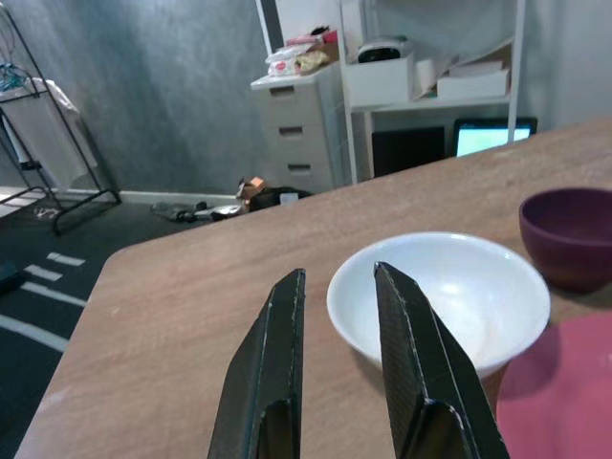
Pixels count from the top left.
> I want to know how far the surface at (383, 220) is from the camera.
About 497 millimeters
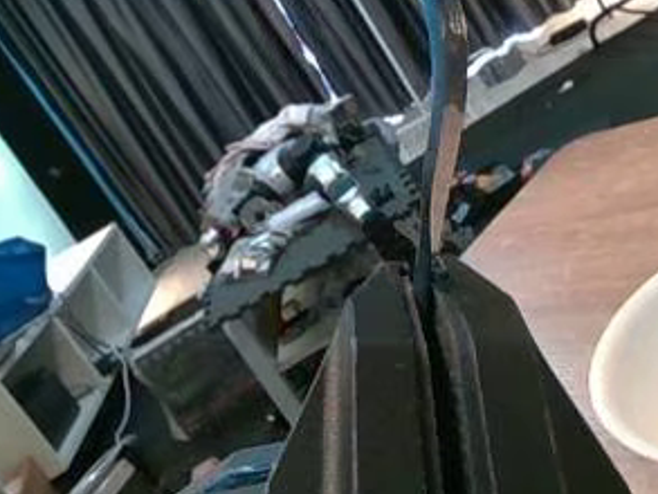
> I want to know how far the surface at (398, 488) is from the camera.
About 69 millimeters
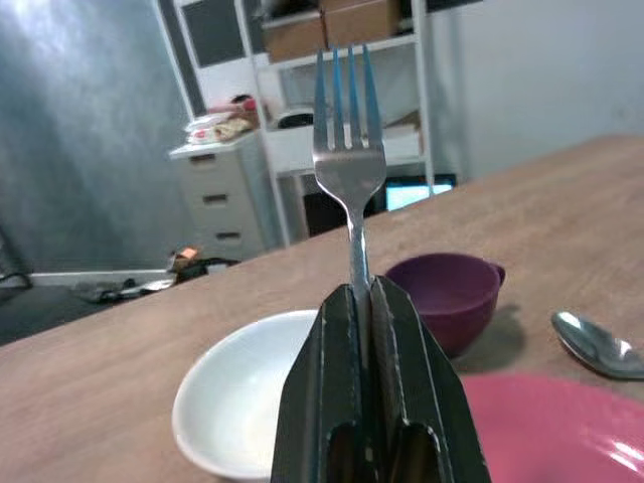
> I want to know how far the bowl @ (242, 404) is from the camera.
About 320 millimeters
